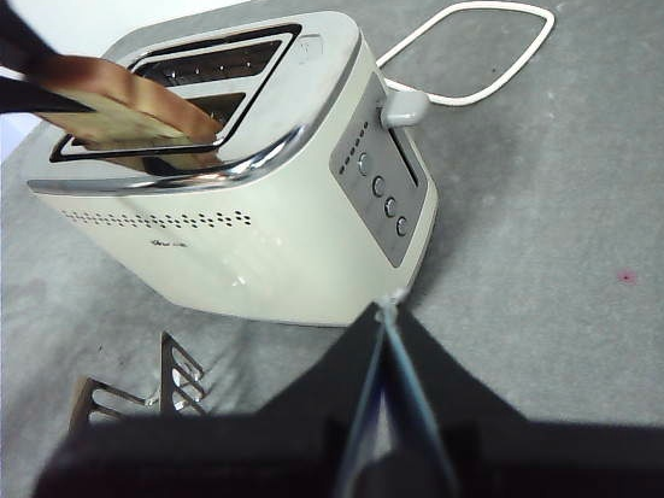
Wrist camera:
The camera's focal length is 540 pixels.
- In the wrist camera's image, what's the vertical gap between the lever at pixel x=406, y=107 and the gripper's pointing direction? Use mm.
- 8 mm up.
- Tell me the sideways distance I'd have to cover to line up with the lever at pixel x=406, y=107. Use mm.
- 8 mm to the right.
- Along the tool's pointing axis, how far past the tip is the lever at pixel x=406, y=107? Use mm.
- 219 mm.
